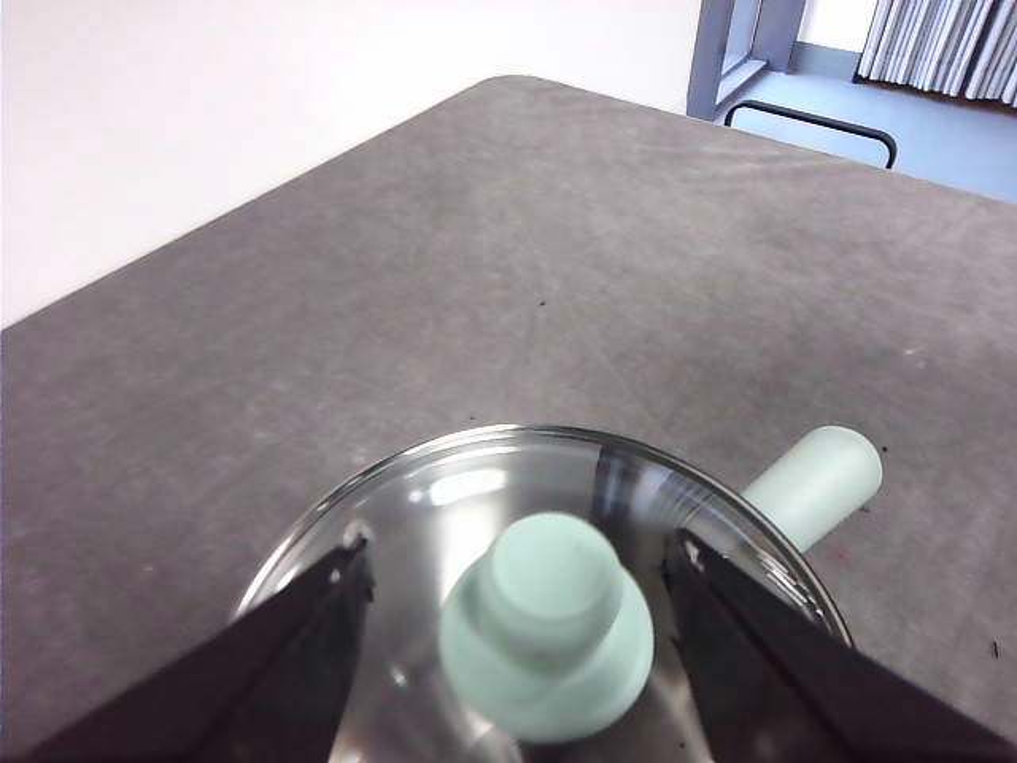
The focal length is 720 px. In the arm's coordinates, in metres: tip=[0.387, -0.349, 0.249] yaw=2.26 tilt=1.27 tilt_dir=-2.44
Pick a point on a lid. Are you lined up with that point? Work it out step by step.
Lid: pixel (545, 625)
Going straight down, the gripper lands at: (536, 705)
Gap right in the image ≈ 0.002 m
Gap up in the image ≈ 0.007 m
Image right, in the arm's axes = (cos(yaw), sin(yaw)) = (cos(2.26), sin(2.26)) = (-0.636, 0.772)
Image up, in the arm's axes = (-sin(yaw), cos(yaw)) = (-0.772, -0.636)
Move = gap right × image right + gap up × image up = 0.002 × (-0.636, 0.772) + 0.007 × (-0.772, -0.636) = (-0.007, -0.003) m
Goal = tip + move = (0.387, -0.349) + (-0.007, -0.003) = (0.380, -0.352) m
Distance to move = √((-0.007)² + (-0.003)²) = 0.008 m
Lined up (within 0.02 m)? 0.008 < 0.02, so yes
